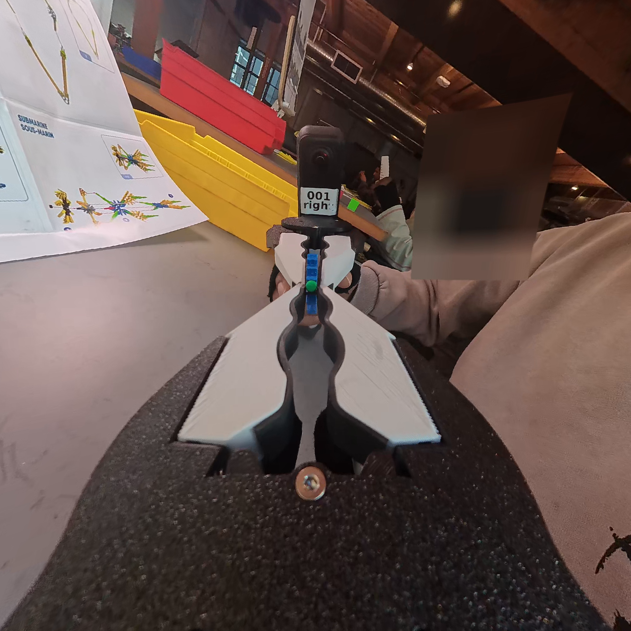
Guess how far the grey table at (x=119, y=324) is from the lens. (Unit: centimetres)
22.2 cm
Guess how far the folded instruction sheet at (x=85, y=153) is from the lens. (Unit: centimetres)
30.4 cm
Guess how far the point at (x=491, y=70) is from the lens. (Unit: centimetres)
287.5 cm
